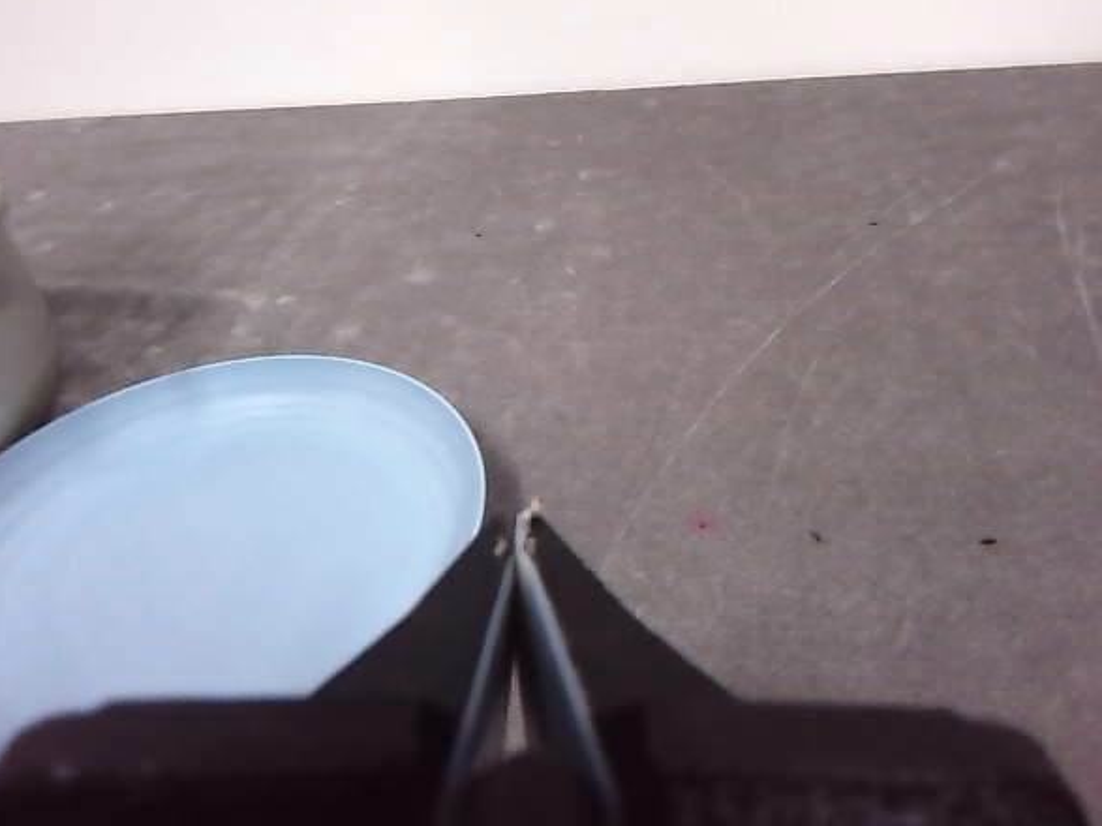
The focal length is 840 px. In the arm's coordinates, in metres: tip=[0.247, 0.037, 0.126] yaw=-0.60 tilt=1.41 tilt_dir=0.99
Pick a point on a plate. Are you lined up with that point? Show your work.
Plate: at (184, 545)
Where the gripper would land, going straight down: below the image
Gap right in the image ~ -0.128 m
Gap up in the image ~ 0.130 m
Image right, in the arm's axes = (cos(yaw), sin(yaw)) = (cos(-0.60), sin(-0.60)) = (0.825, -0.565)
Image up, in the arm's axes = (-sin(yaw), cos(yaw)) = (0.565, 0.825)
Move = gap right * image right + gap up * image up = -0.128 * (0.825, -0.565) + 0.130 * (0.565, 0.825) = (-0.032, 0.180) m
Goal = tip + move = (0.247, 0.037) + (-0.032, 0.180) = (0.215, 0.217) m
Distance to move = sqrt((-0.032)**2 + 0.180**2) = 0.183 m
Lined up (within 0.02 m)? 0.183 >= 0.02, so no
